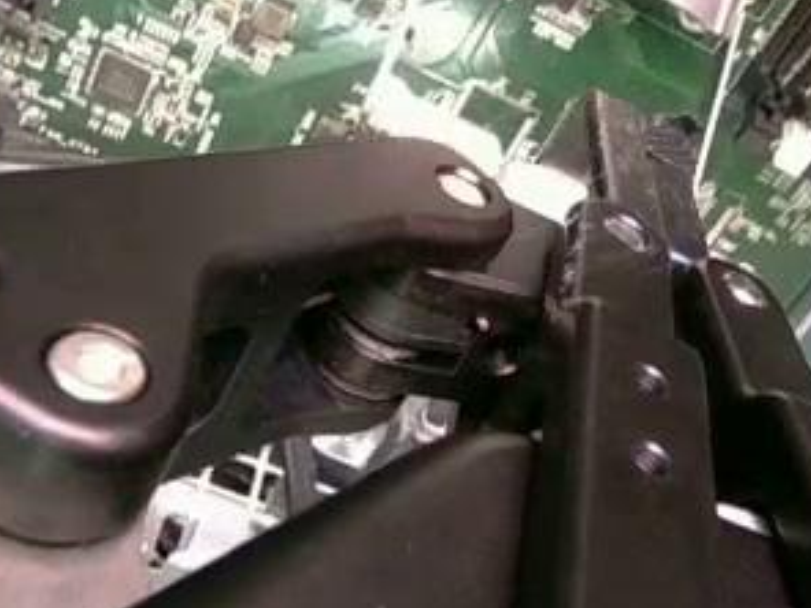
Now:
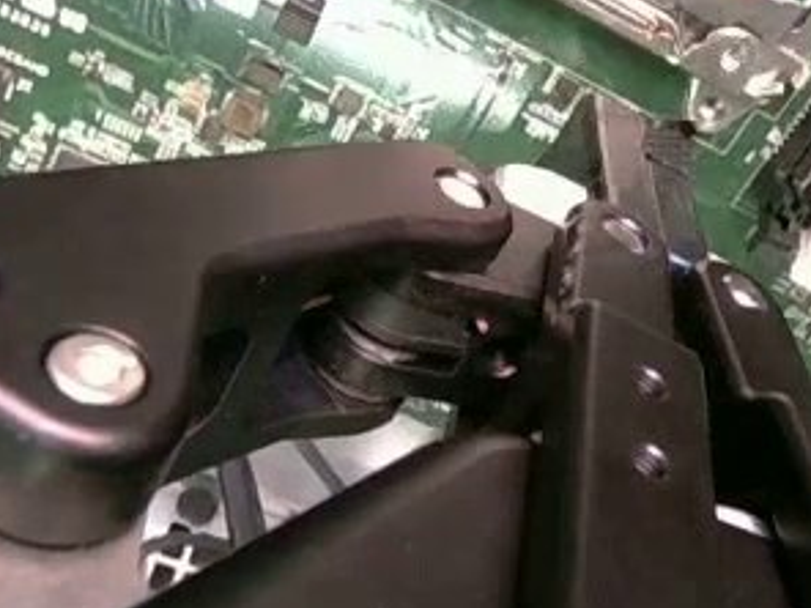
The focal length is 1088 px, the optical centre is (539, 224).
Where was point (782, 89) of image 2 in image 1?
out of view
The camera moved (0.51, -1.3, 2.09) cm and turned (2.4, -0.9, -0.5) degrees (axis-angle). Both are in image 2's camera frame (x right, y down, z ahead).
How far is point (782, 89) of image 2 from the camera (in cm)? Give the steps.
Same point in image 1: out of view, so can't triangulate
Depth ≈ 20.1 cm
